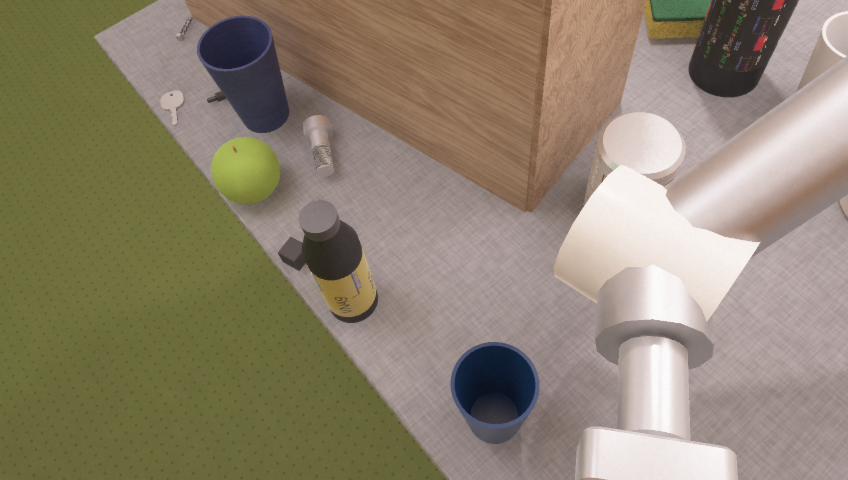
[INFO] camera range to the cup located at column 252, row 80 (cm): 68
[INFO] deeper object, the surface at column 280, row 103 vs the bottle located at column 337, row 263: surface at column 280, row 103
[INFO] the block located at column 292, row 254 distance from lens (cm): 66
